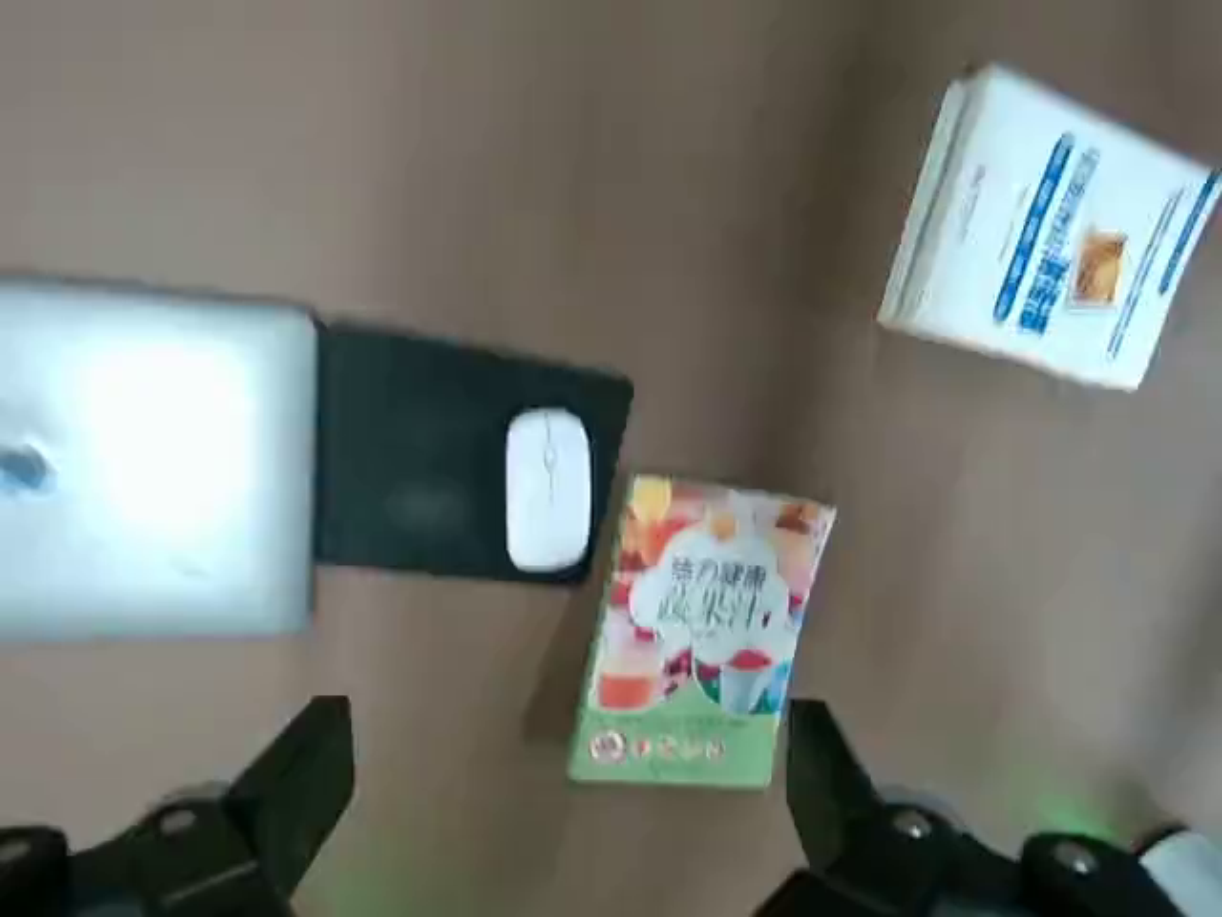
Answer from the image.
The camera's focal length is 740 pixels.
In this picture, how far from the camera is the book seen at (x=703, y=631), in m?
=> 0.574 metres
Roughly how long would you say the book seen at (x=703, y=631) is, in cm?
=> 24.5 centimetres
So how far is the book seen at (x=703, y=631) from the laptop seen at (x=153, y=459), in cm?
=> 38.9 centimetres
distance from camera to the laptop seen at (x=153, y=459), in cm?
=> 42.4 centimetres
